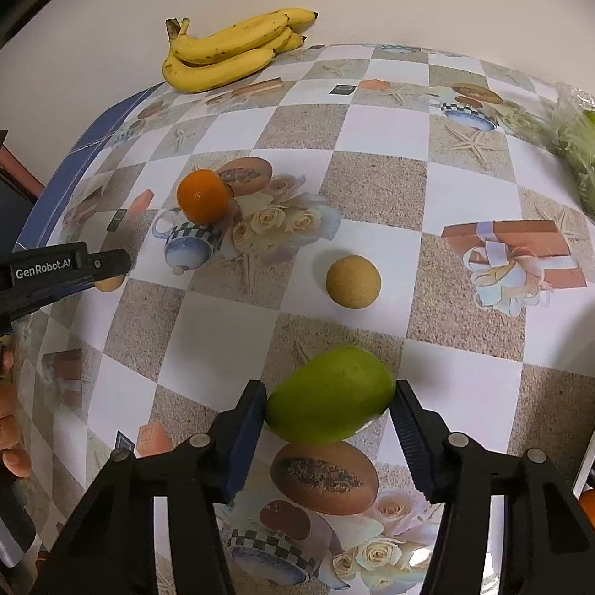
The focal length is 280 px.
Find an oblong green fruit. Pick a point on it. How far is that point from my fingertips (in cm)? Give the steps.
Where the fingertips would meet: at (327, 391), depth ≈ 12.9 cm
Oblong green fruit: at (345, 387), depth ≈ 9.7 cm
Forward = object depth - fingertip depth = 9.7 - 12.9 = -3.2 cm
Right of the fingertips ≈ 0.6 cm
Down from the fingertips ≈ -1.1 cm
Total distance = sqrt(forward^2 + right^2 + down^2) = sqrt((-3.2)^2 + 0.6^2 + (-1.1)^2) = 3.4 cm
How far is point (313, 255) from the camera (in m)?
0.153
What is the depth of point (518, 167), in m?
0.150
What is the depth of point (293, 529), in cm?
11.1
